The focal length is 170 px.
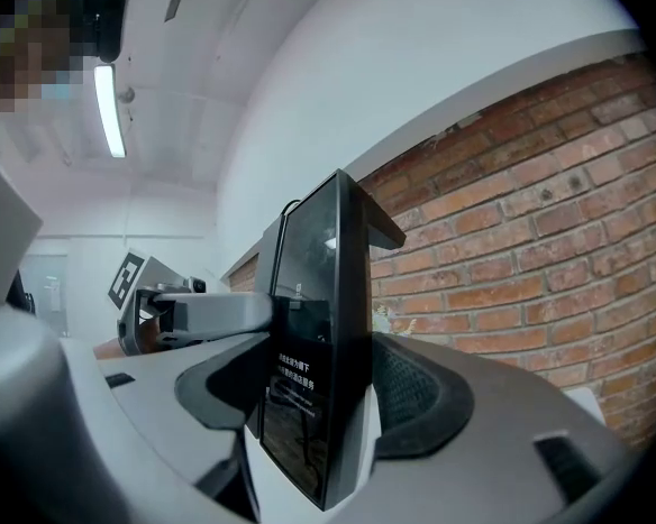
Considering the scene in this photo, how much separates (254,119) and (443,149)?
151.2 centimetres

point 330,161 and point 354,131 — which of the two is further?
point 330,161

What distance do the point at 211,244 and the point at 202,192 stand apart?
1.05 m

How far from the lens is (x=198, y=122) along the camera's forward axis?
1.38 metres

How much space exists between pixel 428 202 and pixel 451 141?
18.1 centimetres

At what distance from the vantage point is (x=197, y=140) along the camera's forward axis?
5.327 feet

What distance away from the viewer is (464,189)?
1.100ft

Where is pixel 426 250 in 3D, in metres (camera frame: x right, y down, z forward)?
(0.265, -0.028, 0.425)

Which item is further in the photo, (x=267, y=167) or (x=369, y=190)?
(x=267, y=167)

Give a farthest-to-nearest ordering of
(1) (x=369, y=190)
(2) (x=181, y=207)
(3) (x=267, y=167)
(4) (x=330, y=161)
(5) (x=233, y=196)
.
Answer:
(2) (x=181, y=207) > (5) (x=233, y=196) > (3) (x=267, y=167) > (1) (x=369, y=190) > (4) (x=330, y=161)

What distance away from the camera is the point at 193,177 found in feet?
7.43

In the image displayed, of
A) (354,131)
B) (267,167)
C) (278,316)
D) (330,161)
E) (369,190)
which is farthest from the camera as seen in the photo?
(267,167)

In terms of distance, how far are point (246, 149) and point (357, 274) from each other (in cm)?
163.5

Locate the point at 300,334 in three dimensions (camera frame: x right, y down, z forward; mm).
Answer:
(-18, 49, 108)

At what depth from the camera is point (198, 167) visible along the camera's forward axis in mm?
2093

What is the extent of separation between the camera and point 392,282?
503 mm

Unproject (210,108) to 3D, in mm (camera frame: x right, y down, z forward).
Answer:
(-1365, -1795, 1274)

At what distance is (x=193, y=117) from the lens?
50.68 inches

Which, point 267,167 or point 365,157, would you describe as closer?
point 365,157

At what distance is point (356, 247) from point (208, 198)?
348.7 cm

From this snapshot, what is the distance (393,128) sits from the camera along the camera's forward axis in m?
0.32

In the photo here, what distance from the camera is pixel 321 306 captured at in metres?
0.10

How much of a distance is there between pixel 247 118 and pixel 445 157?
1876 mm
